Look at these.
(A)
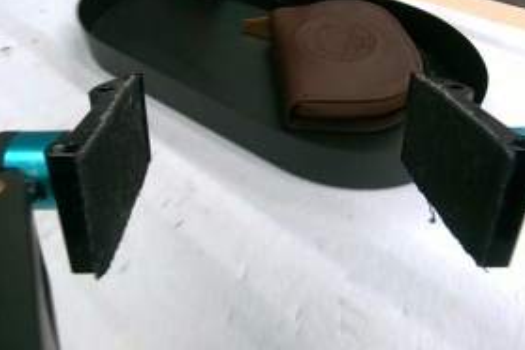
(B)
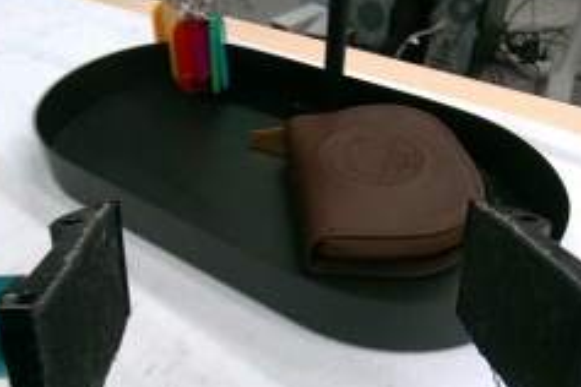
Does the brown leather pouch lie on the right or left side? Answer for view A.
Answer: right
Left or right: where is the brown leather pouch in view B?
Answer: right
